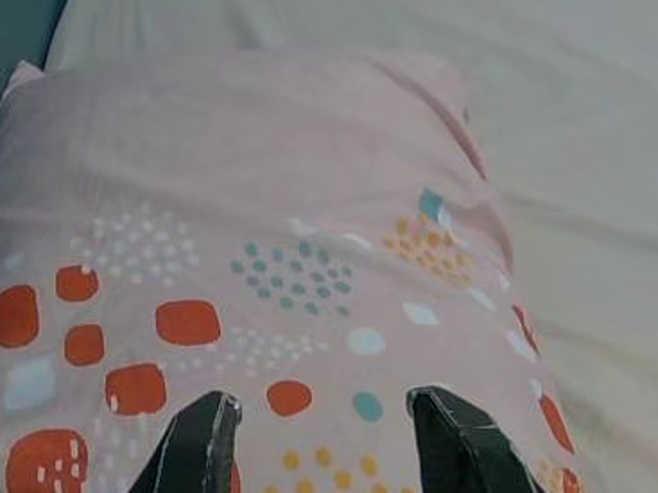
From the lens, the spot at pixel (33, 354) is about 32.4 cm away.
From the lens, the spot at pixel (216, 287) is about 35.9 cm away.
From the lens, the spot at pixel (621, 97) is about 73.8 cm away.
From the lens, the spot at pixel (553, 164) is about 65.1 cm away.
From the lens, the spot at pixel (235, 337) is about 33.7 cm away.
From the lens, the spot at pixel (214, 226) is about 39.0 cm away.
